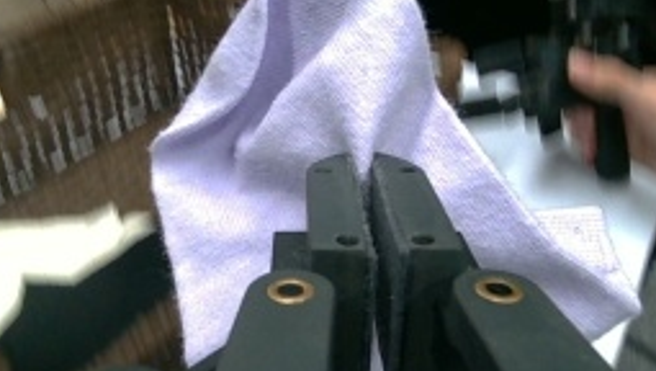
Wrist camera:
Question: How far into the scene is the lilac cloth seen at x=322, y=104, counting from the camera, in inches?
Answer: It's roughly 4.8 in from the lens.

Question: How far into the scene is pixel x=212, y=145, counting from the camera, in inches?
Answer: It's roughly 5.9 in from the lens.

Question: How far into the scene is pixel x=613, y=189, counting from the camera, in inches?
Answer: It's roughly 16.9 in from the lens.

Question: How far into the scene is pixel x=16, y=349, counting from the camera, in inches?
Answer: It's roughly 10.8 in from the lens.

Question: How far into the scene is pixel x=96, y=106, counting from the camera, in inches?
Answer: It's roughly 16.5 in from the lens.

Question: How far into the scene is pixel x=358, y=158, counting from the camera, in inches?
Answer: It's roughly 4.5 in from the lens.

